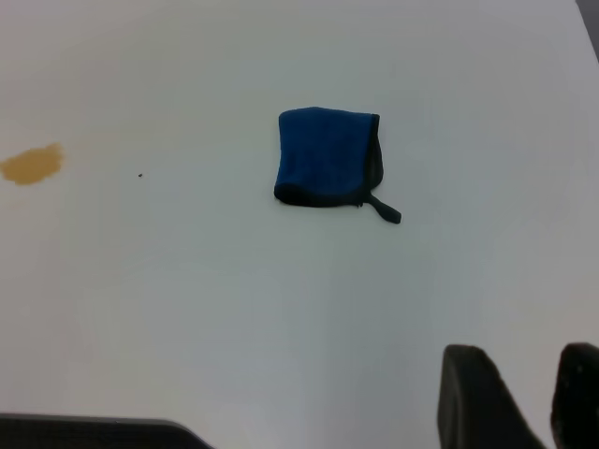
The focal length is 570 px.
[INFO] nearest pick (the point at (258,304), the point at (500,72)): The point at (258,304)
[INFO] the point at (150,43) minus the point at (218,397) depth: 223 mm
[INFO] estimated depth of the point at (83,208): 566 mm
